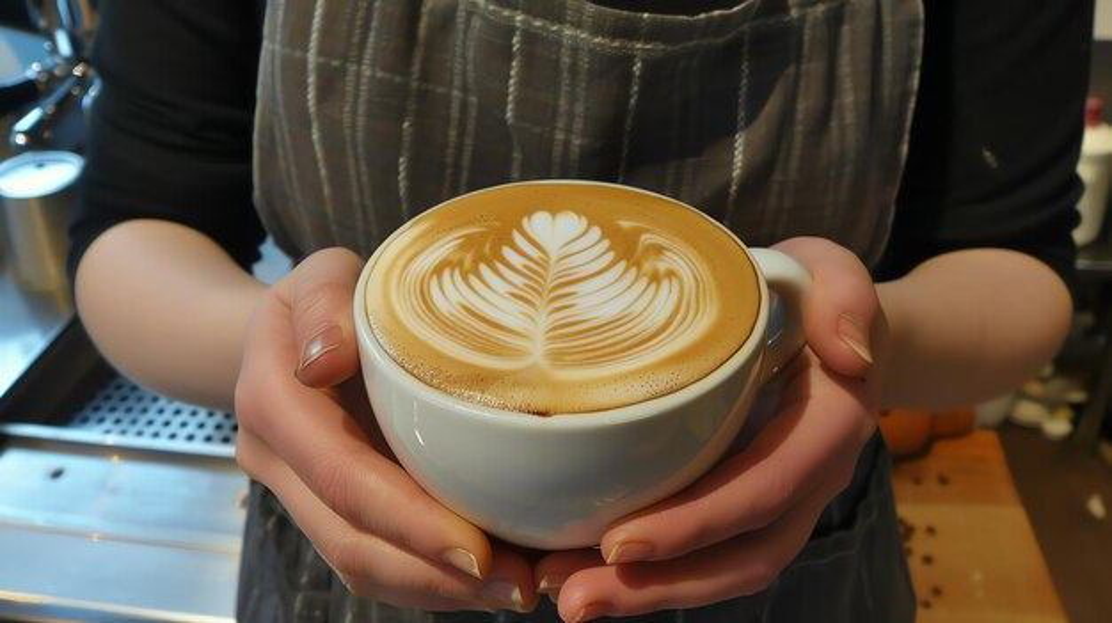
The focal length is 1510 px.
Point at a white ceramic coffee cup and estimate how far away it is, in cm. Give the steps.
Position in the image: (578, 448)
Endpoints: (407, 469), (798, 348)
Size in pixels = sqrt((798 - 407)^2 + (469 - 348)^2) = 409 px
Physical size ≈ 11.8 cm
Depth = focal length * physical size / size in pixels = 1510 * 11.8 / 409 = 43.6 cm
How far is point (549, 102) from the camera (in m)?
0.604
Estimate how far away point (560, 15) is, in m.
0.587
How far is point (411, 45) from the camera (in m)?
0.612
